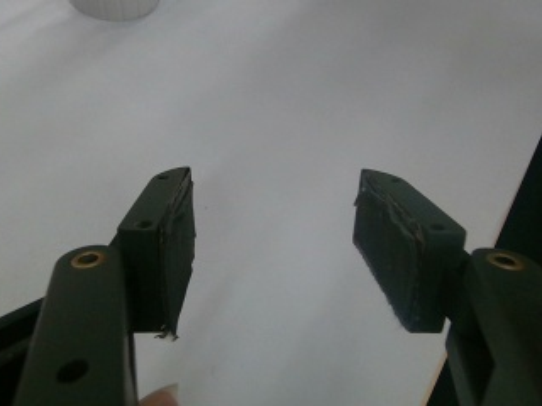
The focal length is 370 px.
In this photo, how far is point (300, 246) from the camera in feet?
0.623

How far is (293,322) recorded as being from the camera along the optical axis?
17.4cm

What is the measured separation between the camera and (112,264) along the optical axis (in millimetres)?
74

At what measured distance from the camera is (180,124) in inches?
7.97

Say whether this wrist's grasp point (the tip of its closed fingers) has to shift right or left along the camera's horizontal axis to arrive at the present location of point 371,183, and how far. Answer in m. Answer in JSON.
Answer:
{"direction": "right", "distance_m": 0.029}

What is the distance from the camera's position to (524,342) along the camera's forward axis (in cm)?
5.6

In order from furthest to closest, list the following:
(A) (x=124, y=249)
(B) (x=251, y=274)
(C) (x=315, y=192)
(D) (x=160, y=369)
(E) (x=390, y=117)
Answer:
(E) (x=390, y=117), (C) (x=315, y=192), (B) (x=251, y=274), (D) (x=160, y=369), (A) (x=124, y=249)

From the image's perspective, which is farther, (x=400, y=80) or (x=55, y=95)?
(x=400, y=80)

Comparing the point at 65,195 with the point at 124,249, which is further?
the point at 65,195

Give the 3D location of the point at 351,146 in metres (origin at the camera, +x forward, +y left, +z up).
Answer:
(0.223, -0.048, 0.034)

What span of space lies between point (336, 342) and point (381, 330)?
25 mm

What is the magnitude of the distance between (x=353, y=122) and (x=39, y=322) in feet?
0.674

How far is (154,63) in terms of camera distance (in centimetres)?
21.5

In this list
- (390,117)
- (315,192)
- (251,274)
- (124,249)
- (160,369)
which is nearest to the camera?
(124,249)

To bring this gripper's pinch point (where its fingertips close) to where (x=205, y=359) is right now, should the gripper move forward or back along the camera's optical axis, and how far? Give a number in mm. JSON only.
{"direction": "forward", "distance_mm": 50}

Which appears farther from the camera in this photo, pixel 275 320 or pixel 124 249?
pixel 275 320

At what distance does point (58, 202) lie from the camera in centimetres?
17.0

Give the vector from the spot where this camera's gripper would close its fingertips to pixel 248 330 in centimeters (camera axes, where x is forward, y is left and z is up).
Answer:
(6.0, 1.0, -6.3)

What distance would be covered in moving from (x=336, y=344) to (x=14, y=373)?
13.9 centimetres

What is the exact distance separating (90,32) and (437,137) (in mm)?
225

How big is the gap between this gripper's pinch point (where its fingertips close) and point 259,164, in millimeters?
97

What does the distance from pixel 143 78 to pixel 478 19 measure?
0.270 m

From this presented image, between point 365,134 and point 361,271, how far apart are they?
0.284 feet

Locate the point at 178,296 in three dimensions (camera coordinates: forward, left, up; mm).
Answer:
(93, 24, -24)

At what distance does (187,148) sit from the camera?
0.198m

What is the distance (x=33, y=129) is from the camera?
182mm

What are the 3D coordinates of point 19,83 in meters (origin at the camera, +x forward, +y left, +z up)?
(0.190, 0.136, 0.064)
